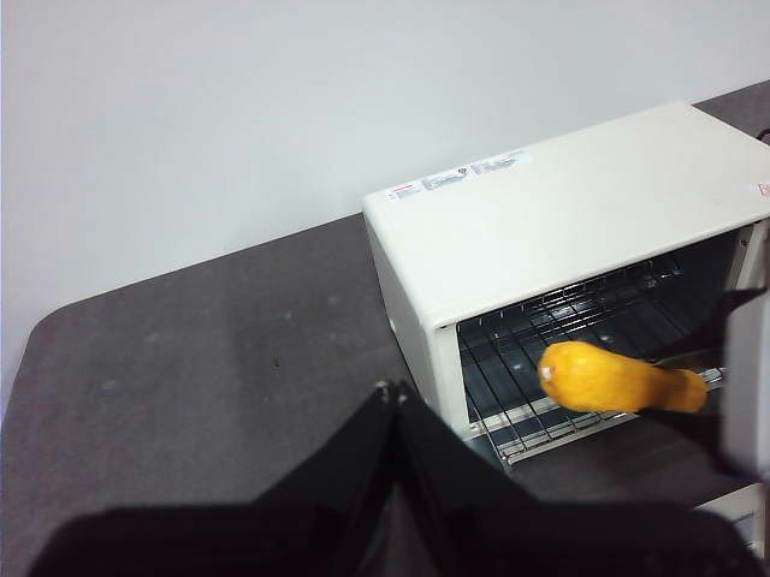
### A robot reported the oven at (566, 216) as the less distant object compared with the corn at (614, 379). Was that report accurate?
No

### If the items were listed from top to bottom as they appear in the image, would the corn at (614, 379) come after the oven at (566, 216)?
Yes

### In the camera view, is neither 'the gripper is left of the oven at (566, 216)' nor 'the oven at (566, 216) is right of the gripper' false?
Yes

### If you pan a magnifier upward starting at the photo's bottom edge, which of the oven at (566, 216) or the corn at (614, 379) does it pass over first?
The corn

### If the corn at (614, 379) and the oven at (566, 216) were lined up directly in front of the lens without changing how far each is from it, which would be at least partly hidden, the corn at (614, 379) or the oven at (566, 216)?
The oven

